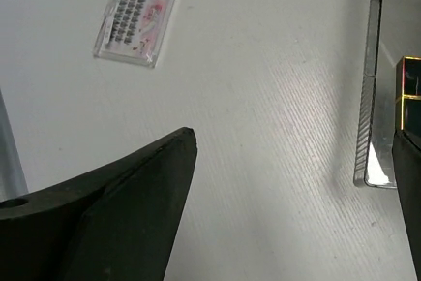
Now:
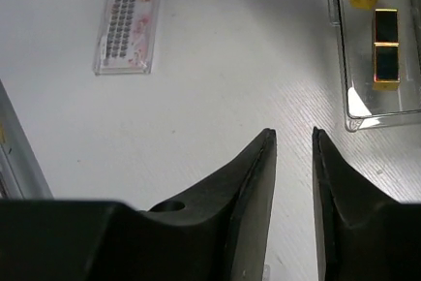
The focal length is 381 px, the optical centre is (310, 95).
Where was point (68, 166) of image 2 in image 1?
[48, 152]
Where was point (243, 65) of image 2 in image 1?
[255, 80]
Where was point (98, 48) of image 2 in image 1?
[101, 28]
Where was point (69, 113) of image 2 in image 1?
[58, 94]
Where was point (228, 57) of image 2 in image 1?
[241, 68]
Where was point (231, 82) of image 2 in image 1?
[239, 97]
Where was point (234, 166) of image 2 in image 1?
on the gripper
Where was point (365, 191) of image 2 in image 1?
on the gripper
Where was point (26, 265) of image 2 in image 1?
on the gripper
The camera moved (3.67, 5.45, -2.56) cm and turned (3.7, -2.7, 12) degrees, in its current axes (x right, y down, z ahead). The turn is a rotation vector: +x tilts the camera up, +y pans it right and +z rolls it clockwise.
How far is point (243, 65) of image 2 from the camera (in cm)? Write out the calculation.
Same point in image 1: (255, 80)
Lens distortion: small
With the camera's turn undone = (255, 80) rotated by (-3.7, 2.7, -12) degrees = (274, 114)
Disparity in y = 114 - 65 = 49 px
Pixels from centre = 114 - 95 = 19 px
Depth = (focal length · move down - pixels from centre · move ahead) / disparity = (381 · 5.45 - 19 · (-2.56)) / 49 = (2076.45 - (-48.64)) / 49 = 2125.09 / 49 = 43.4 cm
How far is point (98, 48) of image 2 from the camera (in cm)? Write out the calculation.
Same point in image 1: (101, 28)
Lens distortion: small
With the camera's turn undone = (101, 28) rotated by (-3.7, 2.7, -12) degrees = (118, 96)
Disparity in y = 96 - 48 = 48 px
Pixels from centre = 96 - 95 = 1 px
Depth = (focal length · move down - pixels from centre · move ahead) / disparity = (381 · 5.45 - 1 · (-2.56)) / 48 = (2076.45 - (-2.56)) / 48 = 2079.01 / 48 = 43.3 cm
